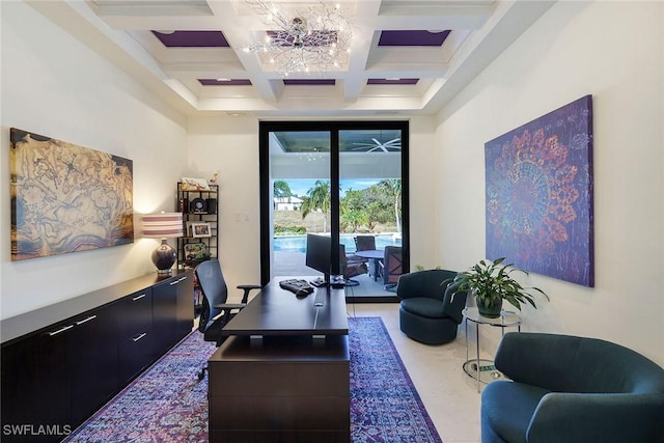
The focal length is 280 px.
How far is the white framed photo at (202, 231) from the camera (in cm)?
416.0
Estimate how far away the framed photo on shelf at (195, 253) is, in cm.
417.4
